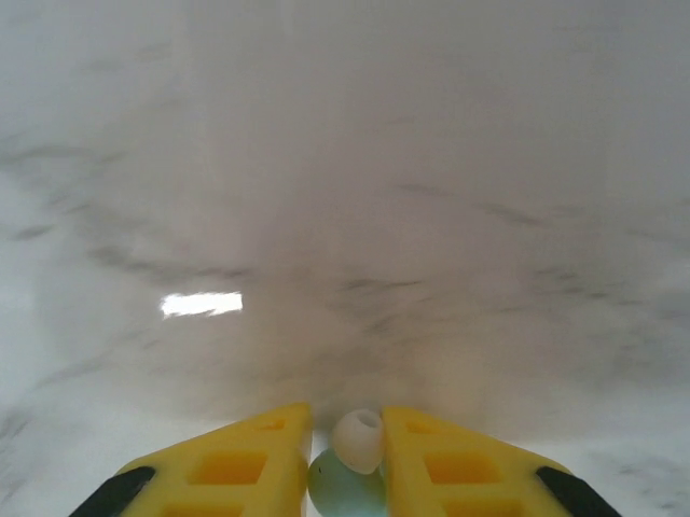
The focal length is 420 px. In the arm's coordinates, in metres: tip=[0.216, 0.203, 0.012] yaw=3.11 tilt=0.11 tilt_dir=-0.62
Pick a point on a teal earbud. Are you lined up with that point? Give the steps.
Teal earbud: pixel (346, 487)
Where the gripper would land: (351, 418)
Gap right in the image ≈ 0.000 m
Gap up in the image ≈ -0.006 m
Image right, in the arm's axes = (cos(yaw), sin(yaw)) = (cos(3.11), sin(3.11)) = (-1.000, 0.032)
Image up, in the arm's axes = (-sin(yaw), cos(yaw)) = (-0.032, -1.000)
Move = gap right × image right + gap up × image up = 0.000 × (-1.000, 0.032) + (-0.006) × (-0.032, -1.000) = (0.000, 0.006) m
New position = tip + move = (0.216, 0.203) + (0.000, 0.006) = (0.216, 0.209) m
Length of the move = √(0.000² + 0.006²) = 0.006 m
Lined up (within 0.02 m)? 0.006 < 0.02, so yes
